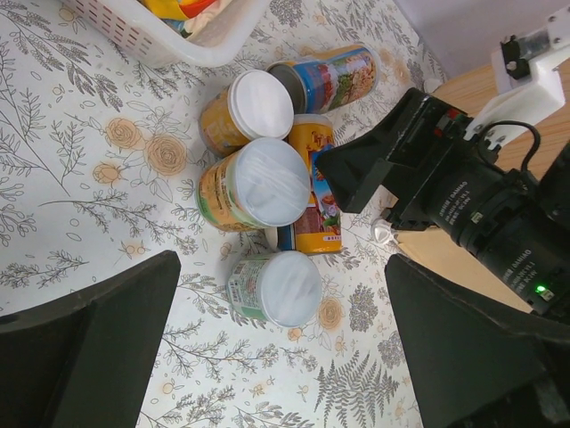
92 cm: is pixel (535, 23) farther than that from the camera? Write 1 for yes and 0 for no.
0

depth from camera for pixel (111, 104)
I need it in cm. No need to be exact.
30

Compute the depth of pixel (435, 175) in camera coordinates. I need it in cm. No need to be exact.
25

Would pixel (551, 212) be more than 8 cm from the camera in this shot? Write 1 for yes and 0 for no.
1

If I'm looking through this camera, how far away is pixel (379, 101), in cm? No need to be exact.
53

